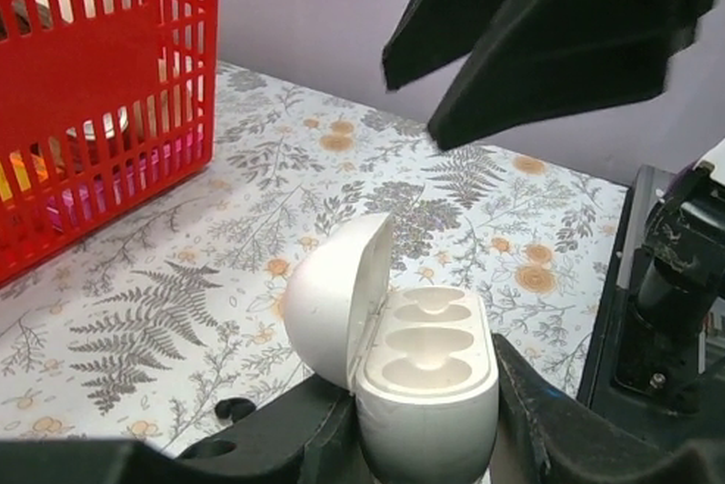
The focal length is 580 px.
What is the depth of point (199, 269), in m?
0.50
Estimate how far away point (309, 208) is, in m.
0.59
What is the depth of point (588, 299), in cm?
54.5
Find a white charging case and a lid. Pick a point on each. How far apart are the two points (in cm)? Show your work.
White charging case: pixel (412, 352), depth ≈ 10.5 cm
Lid: pixel (337, 289), depth ≈ 9.7 cm
Gap across the image ≈ 1.7 cm
Depth gap = 10.5 − 9.7 = 0.8 cm
Straight-line distance = √(gap across the image² + depth gap²) = √(1.7² + 0.8²) = 1.9 cm
